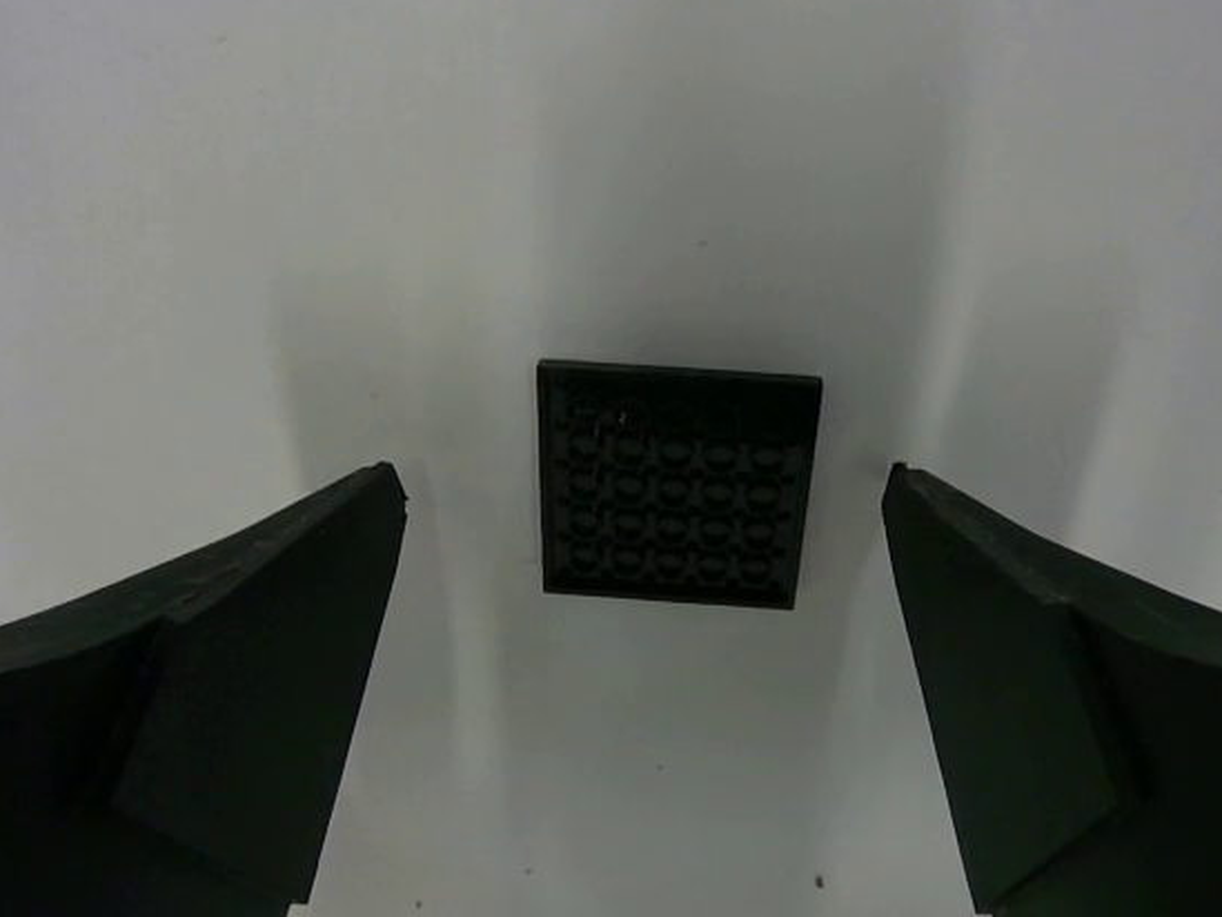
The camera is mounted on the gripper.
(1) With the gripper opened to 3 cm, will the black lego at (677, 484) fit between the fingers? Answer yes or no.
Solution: No
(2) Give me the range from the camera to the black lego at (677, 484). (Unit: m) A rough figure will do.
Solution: About 0.15 m
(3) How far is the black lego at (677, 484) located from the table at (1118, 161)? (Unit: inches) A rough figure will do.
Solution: About 3 in
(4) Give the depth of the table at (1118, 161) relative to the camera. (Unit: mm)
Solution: About 128 mm
